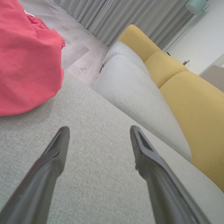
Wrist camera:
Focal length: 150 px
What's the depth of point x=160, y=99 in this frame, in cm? 109.1
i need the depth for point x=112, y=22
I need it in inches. 129.4
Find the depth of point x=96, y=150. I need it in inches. 9.6
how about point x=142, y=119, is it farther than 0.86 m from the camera no
